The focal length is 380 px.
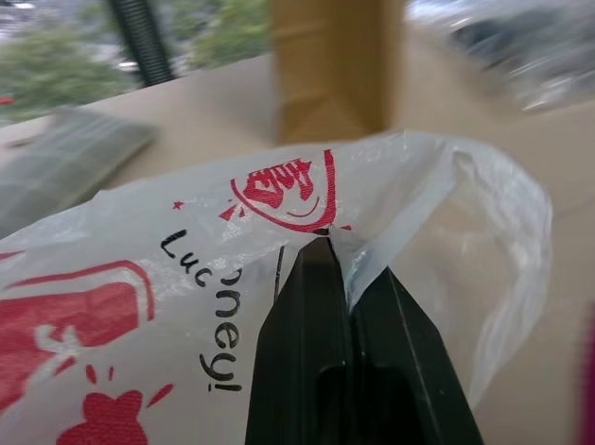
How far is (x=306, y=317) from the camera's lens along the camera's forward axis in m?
0.063

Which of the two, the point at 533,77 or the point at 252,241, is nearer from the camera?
the point at 252,241

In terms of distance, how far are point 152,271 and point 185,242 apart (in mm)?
15

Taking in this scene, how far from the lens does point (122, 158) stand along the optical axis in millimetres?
332

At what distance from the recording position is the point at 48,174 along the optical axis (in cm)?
32.0

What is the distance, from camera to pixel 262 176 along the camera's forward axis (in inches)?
5.34

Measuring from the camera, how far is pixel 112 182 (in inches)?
12.67

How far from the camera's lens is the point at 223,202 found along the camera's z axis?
0.434ft

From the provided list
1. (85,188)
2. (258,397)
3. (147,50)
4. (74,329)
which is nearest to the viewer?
(258,397)

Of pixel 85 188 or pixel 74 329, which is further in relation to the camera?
pixel 85 188

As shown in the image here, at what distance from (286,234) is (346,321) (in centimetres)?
6.1

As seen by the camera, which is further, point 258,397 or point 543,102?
point 543,102

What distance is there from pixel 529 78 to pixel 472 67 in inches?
2.74

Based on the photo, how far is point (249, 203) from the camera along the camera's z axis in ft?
0.423

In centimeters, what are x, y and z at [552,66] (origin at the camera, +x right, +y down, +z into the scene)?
(23.5, -14.4, 34.0)

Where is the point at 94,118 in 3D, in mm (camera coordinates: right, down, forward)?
(-212, -109, 386)

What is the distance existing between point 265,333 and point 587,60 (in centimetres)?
41.8

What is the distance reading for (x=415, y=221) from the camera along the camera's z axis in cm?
9.0

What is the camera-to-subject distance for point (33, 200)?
296 mm

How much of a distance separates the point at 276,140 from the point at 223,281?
0.837 feet

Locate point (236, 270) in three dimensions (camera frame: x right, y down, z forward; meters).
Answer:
(-0.019, 0.015, 0.120)

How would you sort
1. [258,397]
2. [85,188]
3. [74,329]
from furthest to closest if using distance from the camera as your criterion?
[85,188], [74,329], [258,397]
